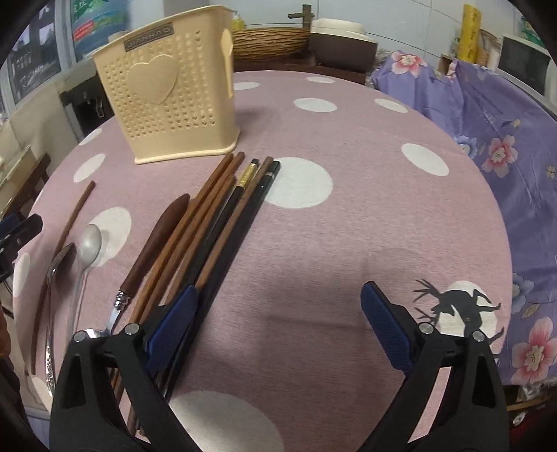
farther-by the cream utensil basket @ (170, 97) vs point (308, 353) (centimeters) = 6
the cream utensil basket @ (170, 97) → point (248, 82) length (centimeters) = 32
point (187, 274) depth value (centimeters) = 13
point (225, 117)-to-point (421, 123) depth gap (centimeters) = 11
